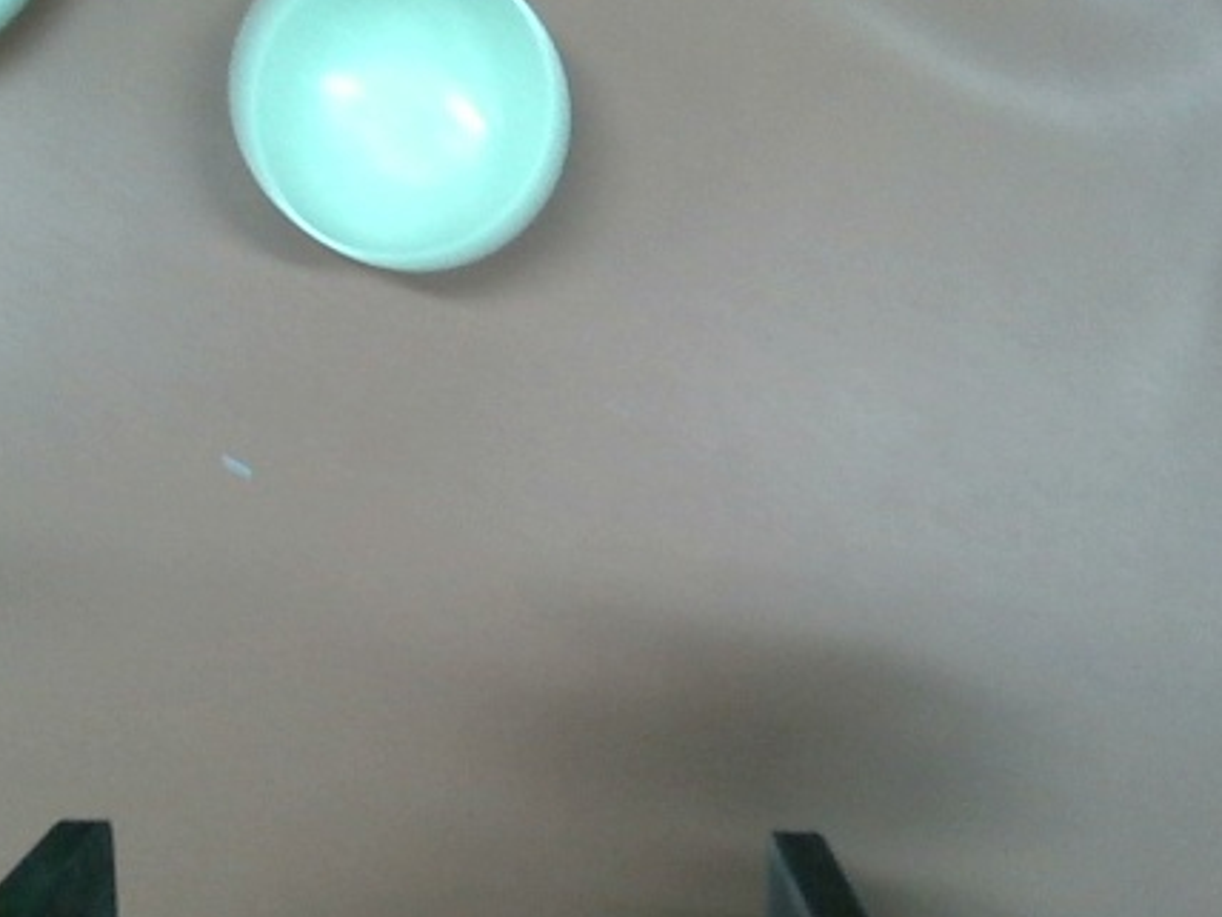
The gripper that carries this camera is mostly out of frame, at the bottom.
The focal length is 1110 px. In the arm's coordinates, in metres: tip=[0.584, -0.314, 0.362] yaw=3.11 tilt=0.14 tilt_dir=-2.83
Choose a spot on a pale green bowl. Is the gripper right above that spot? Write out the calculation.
Pale green bowl: pixel (398, 81)
Going straight down, the gripper lands at: (390, 573)
Gap right in the image ≈ 0.008 m
Gap up in the image ≈ 0.225 m
Image right, in the arm's axes = (cos(yaw), sin(yaw)) = (cos(3.11), sin(3.11)) = (-1.000, 0.032)
Image up, in the arm's axes = (-sin(yaw), cos(yaw)) = (-0.032, -1.000)
Move = gap right × image right + gap up × image up = 0.008 × (-1.000, 0.032) + 0.225 × (-0.032, -1.000) = (-0.015, -0.225) m
New position = tip + move = (0.584, -0.314) + (-0.015, -0.225) = (0.569, -0.539) m
Length of the move = √((-0.015)² + (-0.225)²) = 0.225 m
Lined up (within 0.02 m)? 0.225 ≥ 0.02, so no
